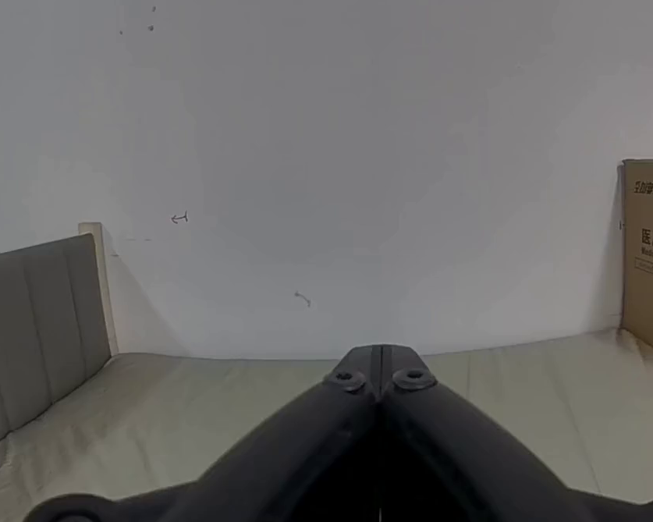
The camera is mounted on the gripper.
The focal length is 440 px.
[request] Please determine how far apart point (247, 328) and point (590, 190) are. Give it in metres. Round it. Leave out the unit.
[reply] 1.03
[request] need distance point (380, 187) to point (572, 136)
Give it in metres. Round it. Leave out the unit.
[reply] 0.55
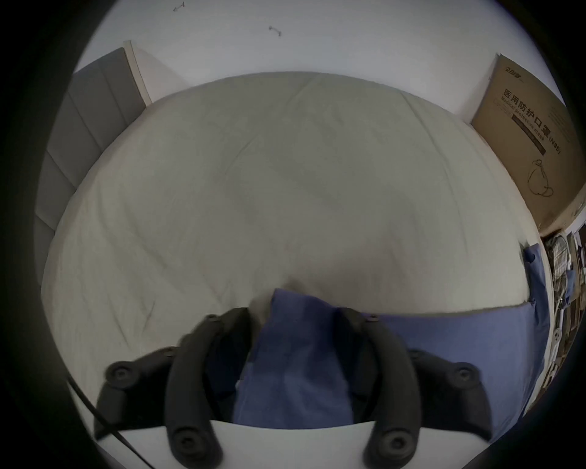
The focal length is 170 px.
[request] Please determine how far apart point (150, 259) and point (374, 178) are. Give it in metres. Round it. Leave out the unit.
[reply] 0.22
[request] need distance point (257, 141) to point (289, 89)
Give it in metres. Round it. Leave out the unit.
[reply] 0.20
